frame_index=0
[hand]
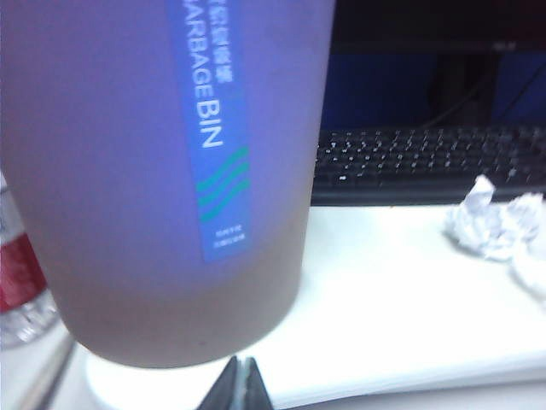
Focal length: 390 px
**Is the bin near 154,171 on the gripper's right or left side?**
left

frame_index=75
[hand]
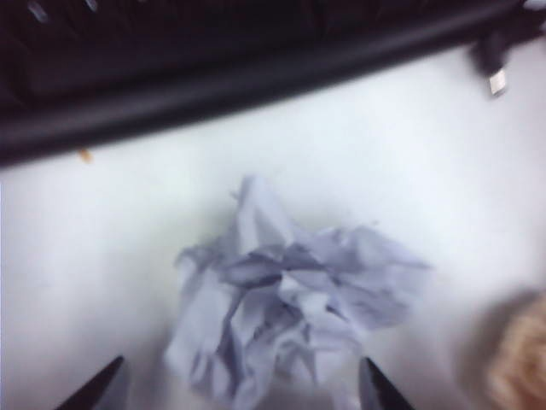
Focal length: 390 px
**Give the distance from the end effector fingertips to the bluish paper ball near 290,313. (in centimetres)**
2.5

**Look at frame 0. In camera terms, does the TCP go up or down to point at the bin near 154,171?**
up

